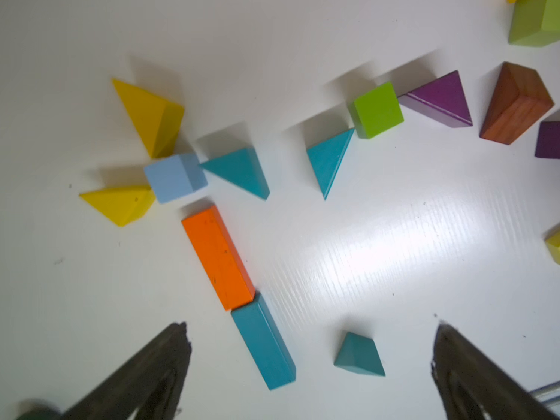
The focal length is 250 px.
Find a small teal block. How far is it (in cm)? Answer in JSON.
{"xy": [254, 323], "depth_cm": 23.5}
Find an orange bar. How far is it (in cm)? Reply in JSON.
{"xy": [207, 232], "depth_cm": 21.7}
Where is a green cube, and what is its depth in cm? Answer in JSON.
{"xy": [549, 14], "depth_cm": 17.3}
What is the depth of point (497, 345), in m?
0.260
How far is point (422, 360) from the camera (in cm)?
26.2
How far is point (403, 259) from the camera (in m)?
0.238
